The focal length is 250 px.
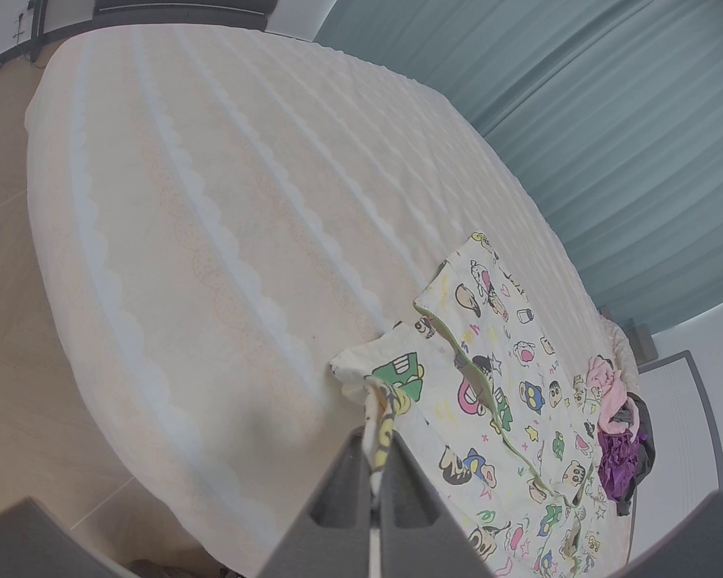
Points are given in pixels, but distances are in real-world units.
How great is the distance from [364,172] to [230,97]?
18.3 cm

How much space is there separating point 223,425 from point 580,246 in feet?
5.836

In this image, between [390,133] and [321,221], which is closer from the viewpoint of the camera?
[321,221]

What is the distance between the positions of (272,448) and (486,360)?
18.6 centimetres

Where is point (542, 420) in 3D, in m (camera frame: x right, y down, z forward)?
(0.234, 0.169, 0.249)

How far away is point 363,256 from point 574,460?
45.7cm

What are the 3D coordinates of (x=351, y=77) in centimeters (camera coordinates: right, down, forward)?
(-2.7, -47.7, 46.6)

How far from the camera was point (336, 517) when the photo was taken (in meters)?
0.048

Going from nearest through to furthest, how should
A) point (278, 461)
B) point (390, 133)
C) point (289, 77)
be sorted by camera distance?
point (278, 461) < point (289, 77) < point (390, 133)

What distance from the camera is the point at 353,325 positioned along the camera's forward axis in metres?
0.181

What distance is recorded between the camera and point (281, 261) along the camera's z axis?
172 mm

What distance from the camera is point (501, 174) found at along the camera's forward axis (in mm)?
813

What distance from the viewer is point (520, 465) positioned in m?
0.195

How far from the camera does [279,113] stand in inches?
10.13

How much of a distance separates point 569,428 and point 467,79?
1737mm

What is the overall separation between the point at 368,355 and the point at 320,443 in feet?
0.206

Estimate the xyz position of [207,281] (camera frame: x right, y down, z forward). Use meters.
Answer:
(-0.093, -0.005, 0.137)

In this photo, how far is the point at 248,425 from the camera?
0.377 ft

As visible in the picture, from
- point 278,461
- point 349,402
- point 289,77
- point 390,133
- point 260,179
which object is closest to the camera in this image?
point 278,461

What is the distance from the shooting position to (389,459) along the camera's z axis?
6.9 cm

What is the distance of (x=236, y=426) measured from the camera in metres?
0.112

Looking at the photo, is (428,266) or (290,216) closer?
(290,216)

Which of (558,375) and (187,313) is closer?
(187,313)
